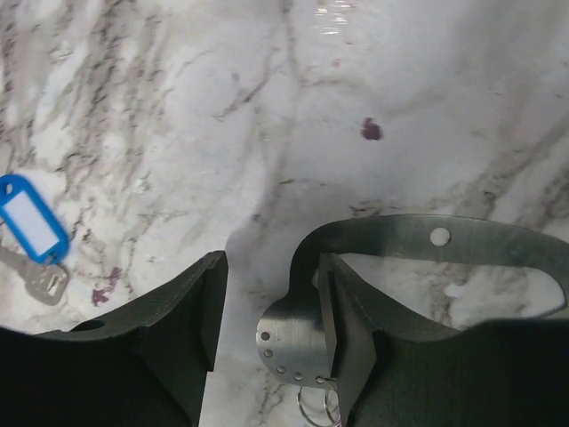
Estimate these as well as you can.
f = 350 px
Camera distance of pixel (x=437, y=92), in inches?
5.3 inches
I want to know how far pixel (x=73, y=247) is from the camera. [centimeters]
17.0 centimeters
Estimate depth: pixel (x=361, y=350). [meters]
0.077 meters
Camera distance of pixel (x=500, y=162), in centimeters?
13.6 centimeters
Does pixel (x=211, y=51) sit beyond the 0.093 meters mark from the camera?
yes
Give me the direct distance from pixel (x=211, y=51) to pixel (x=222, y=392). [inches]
6.3 inches
